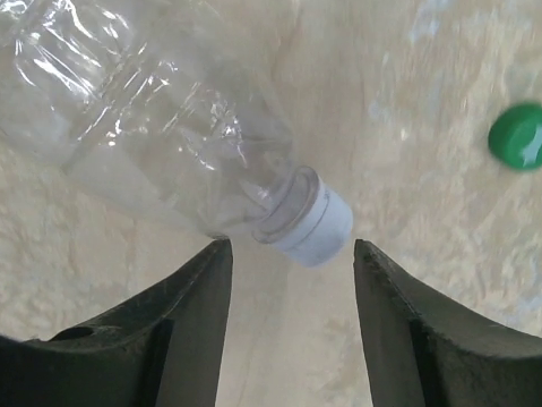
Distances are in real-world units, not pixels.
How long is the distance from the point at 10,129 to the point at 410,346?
150 mm

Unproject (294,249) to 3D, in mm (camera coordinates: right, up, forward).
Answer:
(10, -19, 179)

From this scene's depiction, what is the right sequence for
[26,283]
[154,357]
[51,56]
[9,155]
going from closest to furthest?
[154,357]
[51,56]
[9,155]
[26,283]

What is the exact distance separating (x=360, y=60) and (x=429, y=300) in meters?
0.11

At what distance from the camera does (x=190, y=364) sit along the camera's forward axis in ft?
0.30

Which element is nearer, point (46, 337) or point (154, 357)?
point (154, 357)

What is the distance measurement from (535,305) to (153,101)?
0.24 meters

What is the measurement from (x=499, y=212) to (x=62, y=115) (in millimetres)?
199

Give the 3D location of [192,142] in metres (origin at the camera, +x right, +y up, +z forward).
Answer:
(-0.028, 0.022, 0.165)

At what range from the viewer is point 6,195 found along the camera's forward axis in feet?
0.60

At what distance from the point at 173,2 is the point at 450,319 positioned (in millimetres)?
128

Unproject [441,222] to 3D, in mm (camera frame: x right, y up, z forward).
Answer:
(84, -9, 215)

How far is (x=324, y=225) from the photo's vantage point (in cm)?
17.7

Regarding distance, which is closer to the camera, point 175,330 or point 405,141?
point 175,330

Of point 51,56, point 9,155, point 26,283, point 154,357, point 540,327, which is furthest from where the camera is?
point 540,327

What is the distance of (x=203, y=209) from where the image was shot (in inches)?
6.97

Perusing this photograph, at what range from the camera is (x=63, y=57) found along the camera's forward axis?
146 millimetres

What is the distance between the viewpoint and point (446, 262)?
0.754 feet

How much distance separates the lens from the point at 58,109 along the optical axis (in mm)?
153

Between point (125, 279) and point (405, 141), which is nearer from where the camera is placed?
point (405, 141)

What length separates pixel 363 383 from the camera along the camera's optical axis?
275mm

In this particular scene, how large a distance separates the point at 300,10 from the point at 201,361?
12.1 centimetres

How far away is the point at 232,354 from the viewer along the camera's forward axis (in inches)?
9.69
